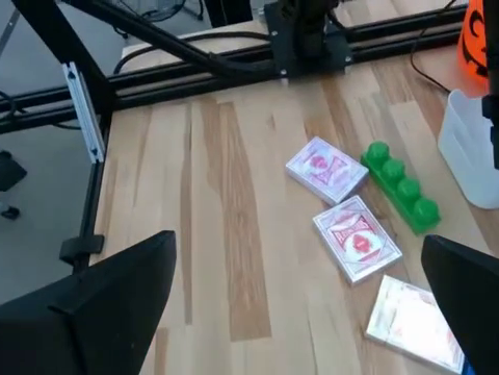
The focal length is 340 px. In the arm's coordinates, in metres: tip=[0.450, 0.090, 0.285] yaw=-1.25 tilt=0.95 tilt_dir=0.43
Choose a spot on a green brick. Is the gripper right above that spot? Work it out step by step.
Green brick: pixel (402, 188)
Where the gripper would land: (320, 361)
Offset right in the picture ≈ 0.111 m
Offset up in the picture ≈ 0.180 m
Picture right, in the arm's axes = (cos(yaw), sin(yaw)) = (cos(-1.25), sin(-1.25)) = (0.315, -0.949)
Picture up, in the arm's axes = (-sin(yaw), cos(yaw)) = (0.949, 0.315)
Move = offset right * picture right + offset up * picture up = 0.111 * (0.315, -0.949) + 0.180 * (0.949, 0.315) = (0.206, -0.049) m
New position = tip + move = (0.450, 0.090) + (0.206, -0.049) = (0.656, 0.041) m
Length of the move = sqrt(0.206^2 + (-0.049)^2) = 0.212 m
Lined up (within 0.02 m)? 0.212 >= 0.02, so no
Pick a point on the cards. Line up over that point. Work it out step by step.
Cards: pixel (357, 240)
Where the gripper would land: (320, 361)
Offset right in the picture ≈ 0.052 m
Offset up in the picture ≈ 0.124 m
Picture right, in the arm's axes = (cos(yaw), sin(yaw)) = (cos(-1.25), sin(-1.25)) = (0.315, -0.949)
Picture up, in the arm's axes = (-sin(yaw), cos(yaw)) = (0.949, 0.315)
Move = offset right * picture right + offset up * picture up = 0.052 * (0.315, -0.949) + 0.124 * (0.949, 0.315) = (0.134, -0.010) m
New position = tip + move = (0.450, 0.090) + (0.134, -0.010) = (0.584, 0.080) m
Length of the move = sqrt(0.134^2 + (-0.010)^2) = 0.134 m
Lined up before moving (within 0.02 m)? 0.134 >= 0.02, so no
